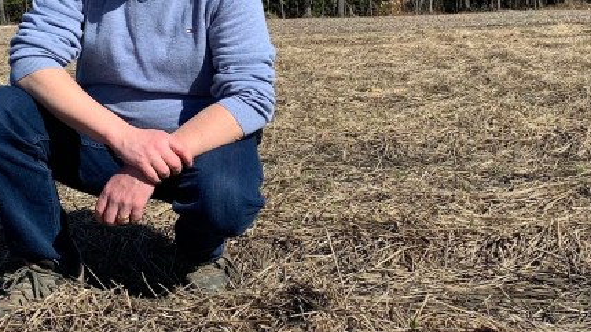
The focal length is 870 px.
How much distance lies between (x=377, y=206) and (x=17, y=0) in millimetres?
32704

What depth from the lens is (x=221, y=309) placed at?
7.18 feet

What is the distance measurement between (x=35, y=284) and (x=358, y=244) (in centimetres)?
94

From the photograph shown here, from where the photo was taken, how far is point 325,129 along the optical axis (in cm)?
467

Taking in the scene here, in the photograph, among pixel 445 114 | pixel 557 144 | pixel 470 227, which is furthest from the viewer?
pixel 445 114

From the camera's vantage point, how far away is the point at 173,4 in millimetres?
2216

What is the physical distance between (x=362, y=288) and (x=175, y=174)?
1.94ft

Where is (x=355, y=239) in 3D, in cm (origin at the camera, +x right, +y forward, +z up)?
(19, 273, -23)

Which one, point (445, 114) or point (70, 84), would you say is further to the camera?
point (445, 114)

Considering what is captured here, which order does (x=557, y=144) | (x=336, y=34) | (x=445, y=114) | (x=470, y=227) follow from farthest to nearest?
1. (x=336, y=34)
2. (x=445, y=114)
3. (x=557, y=144)
4. (x=470, y=227)

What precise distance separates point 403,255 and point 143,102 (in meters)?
0.88

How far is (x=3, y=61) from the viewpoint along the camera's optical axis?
32.0ft

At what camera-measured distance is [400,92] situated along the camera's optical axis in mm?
5828

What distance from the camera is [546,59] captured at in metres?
7.29

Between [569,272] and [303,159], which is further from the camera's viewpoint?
[303,159]

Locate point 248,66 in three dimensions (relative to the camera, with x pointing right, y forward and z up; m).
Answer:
(-0.12, 2.18, 0.25)

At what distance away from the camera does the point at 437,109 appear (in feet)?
16.6

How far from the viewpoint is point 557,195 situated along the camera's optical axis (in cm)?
306

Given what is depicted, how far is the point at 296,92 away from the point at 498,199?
3.27 m

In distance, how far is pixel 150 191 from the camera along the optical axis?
80.5 inches

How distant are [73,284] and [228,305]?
449mm

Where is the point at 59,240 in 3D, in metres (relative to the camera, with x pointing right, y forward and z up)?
(-0.61, 2.35, -0.19)

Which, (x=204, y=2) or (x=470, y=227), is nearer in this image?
(x=204, y=2)
